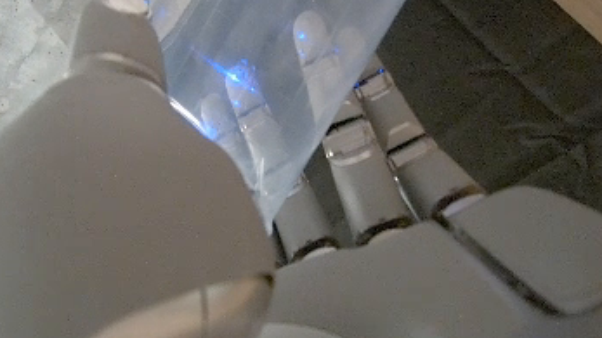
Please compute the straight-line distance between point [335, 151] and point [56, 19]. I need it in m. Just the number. 1.043
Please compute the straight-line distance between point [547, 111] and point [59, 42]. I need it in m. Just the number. 1.050
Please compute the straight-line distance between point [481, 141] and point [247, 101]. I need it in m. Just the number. 0.465
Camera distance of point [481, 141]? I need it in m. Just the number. 0.512
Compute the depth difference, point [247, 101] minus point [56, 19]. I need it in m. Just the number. -0.777
